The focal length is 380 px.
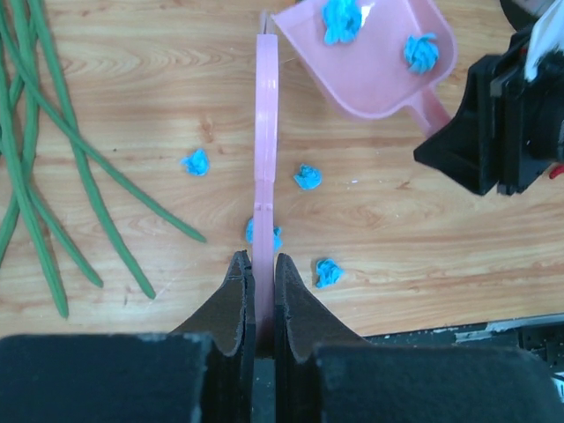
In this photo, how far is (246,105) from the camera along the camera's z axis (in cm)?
50.6

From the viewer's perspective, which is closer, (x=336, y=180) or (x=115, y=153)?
(x=115, y=153)

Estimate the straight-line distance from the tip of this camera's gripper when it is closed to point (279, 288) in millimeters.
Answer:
46

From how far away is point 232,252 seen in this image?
0.488 meters

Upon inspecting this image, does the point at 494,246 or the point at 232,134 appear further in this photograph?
the point at 494,246

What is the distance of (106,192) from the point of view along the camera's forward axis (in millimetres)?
461

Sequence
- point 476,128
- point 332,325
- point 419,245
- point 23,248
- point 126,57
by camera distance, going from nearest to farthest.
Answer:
point 332,325 < point 476,128 < point 23,248 < point 126,57 < point 419,245

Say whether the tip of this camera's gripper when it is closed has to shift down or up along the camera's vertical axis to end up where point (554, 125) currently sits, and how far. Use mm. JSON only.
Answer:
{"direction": "up", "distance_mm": 71}

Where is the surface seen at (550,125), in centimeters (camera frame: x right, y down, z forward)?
(16.4, -5.3, 23.7)

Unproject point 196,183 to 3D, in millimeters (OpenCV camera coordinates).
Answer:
(-110, -35, 485)

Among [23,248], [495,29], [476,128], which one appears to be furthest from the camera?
[495,29]

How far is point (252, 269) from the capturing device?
4.61 inches

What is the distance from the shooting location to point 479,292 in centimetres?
55.9

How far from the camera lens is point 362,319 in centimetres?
51.9

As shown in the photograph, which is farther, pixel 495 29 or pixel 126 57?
pixel 495 29

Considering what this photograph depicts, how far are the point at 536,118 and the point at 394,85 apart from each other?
141 millimetres

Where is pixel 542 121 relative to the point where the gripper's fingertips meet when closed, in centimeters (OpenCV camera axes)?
(16.8, -7.5, 9.1)

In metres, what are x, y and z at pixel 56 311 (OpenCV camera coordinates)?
(-0.267, 0.119, 0.439)

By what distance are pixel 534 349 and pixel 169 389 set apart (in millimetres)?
674

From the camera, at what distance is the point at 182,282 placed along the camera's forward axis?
0.473 meters

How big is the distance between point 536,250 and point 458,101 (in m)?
0.255

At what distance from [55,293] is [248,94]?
342mm

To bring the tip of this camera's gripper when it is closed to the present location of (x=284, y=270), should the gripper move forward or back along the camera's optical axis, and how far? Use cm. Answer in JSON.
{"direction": "back", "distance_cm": 2.8}

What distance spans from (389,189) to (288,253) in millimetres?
170

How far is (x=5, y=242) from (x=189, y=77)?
29.8cm

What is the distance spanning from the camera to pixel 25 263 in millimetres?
436

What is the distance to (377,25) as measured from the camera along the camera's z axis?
35.4cm
